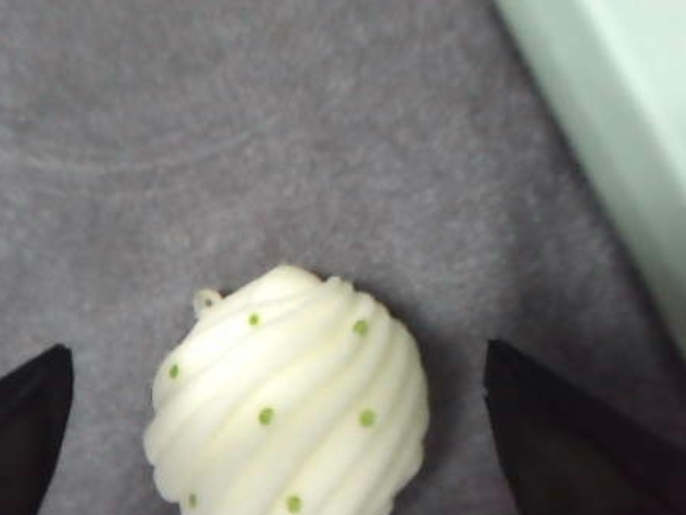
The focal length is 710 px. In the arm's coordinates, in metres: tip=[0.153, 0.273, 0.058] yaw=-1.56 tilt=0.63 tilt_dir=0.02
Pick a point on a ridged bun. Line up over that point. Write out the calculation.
Ridged bun: at (291, 412)
Spot straight below the gripper: (284, 367)
Error right in the picture ≈ 0.001 m
Error up in the picture ≈ -0.008 m
Picture right, in the arm's axes = (cos(yaw), sin(yaw)) = (cos(-1.56), sin(-1.56)) = (0.011, -1.000)
Picture up, in the arm's axes = (-sin(yaw), cos(yaw)) = (1.000, 0.011)
Move = error right × picture right + error up × picture up = 0.001 × (0.011, -1.000) + (-0.008) × (1.000, 0.011) = (-0.008, -0.001) m
New position = tip + move = (0.153, 0.273) + (-0.008, -0.001) = (0.145, 0.272) m
Length of the move = √((-0.008)² + (-0.001)²) = 0.008 m
Lined up before the move (within 0.02 m)? 0.008 < 0.02, so yes
